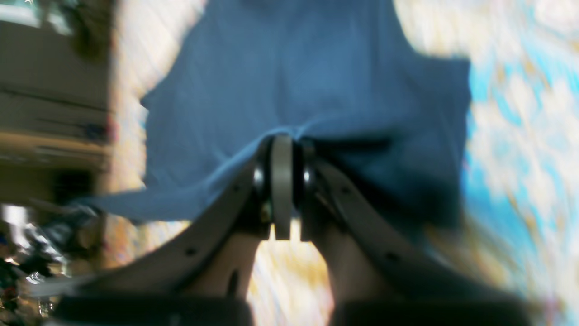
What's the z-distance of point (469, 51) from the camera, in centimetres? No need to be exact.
15 cm.
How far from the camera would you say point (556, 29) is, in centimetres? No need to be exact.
13 cm.
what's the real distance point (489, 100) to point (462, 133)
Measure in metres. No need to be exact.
0.03 m.
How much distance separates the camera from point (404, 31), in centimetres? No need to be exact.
18 cm.
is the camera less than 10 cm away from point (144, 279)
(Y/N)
Y.
